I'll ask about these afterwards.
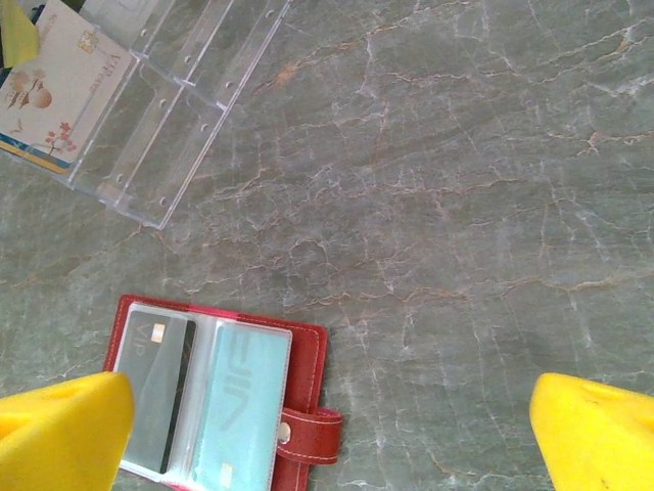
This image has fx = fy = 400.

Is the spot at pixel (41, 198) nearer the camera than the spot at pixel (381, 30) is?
No.

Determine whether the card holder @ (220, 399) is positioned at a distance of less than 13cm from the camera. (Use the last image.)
No.

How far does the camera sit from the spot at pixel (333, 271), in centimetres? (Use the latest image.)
Approximately 22.5cm.

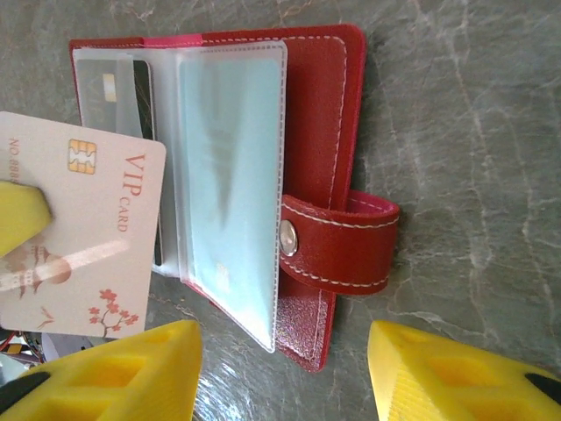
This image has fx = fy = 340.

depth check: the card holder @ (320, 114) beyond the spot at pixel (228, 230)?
No.

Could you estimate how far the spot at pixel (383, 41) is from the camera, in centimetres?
Approximately 8.3cm.

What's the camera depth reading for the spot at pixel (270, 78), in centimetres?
Approximately 8.9cm.

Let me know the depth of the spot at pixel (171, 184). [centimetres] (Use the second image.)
Approximately 13.7cm.

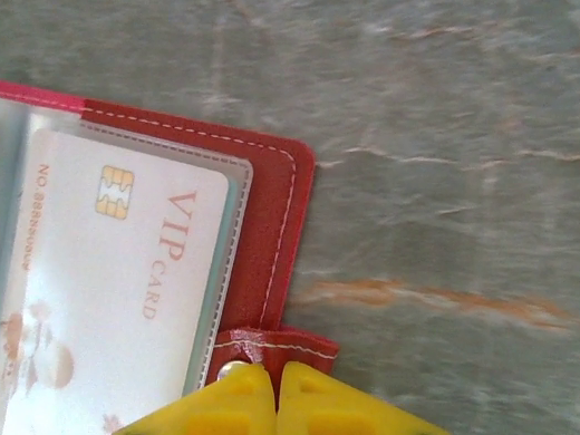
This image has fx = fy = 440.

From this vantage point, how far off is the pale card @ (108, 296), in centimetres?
Approximately 10.2cm.

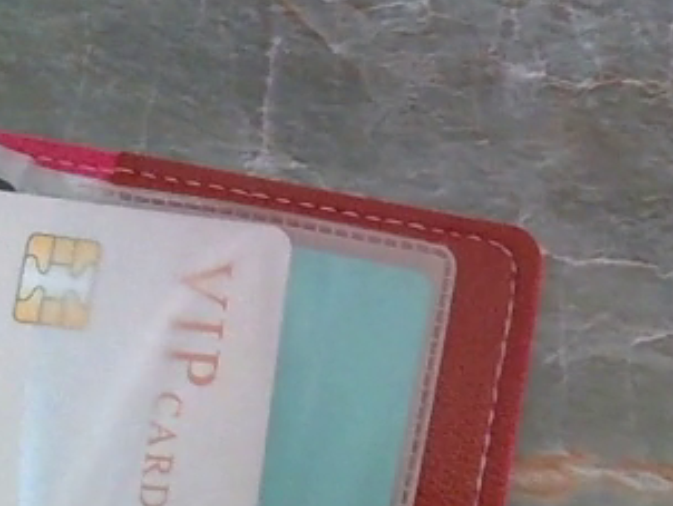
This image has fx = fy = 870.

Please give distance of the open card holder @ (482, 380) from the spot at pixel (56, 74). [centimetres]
Approximately 7.4cm.

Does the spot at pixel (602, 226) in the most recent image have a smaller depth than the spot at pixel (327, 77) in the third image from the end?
No.

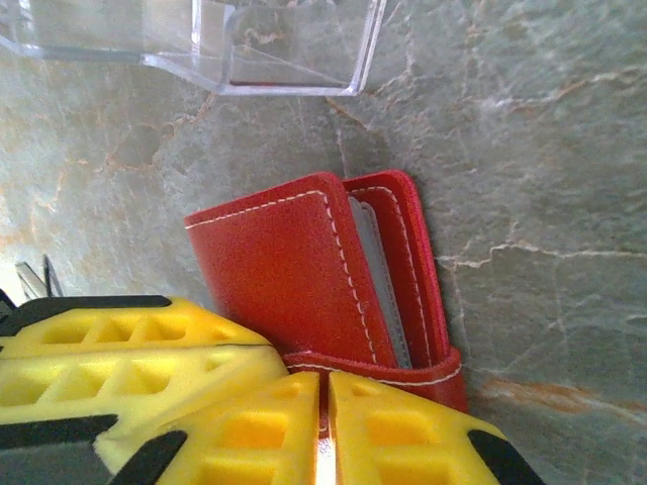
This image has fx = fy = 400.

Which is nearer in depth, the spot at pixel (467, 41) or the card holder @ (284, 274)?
The spot at pixel (467, 41).

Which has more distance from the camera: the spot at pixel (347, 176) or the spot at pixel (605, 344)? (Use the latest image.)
The spot at pixel (347, 176).

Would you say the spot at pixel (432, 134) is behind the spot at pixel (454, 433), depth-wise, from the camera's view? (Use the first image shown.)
Yes.

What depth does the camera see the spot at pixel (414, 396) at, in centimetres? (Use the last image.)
Approximately 7.6cm.

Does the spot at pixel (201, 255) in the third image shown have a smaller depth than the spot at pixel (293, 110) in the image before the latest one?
Yes.

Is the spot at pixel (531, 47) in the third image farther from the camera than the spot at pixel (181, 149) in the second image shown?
No.

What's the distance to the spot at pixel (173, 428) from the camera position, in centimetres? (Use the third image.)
Approximately 6.5cm.

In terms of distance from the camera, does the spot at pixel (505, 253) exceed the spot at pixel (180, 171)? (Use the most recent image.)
No.

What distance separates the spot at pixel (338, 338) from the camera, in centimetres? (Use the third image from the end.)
Approximately 9.9cm.

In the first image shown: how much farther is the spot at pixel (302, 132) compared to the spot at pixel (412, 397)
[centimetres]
Approximately 6.7cm.

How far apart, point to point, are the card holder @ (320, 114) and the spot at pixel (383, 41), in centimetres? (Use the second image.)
Approximately 2.3cm.

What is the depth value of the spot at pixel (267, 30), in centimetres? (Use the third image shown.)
Approximately 9.9cm.

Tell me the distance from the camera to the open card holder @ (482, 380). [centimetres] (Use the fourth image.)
Approximately 10.7cm.

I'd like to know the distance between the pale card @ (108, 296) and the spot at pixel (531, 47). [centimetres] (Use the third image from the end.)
Approximately 10.6cm.

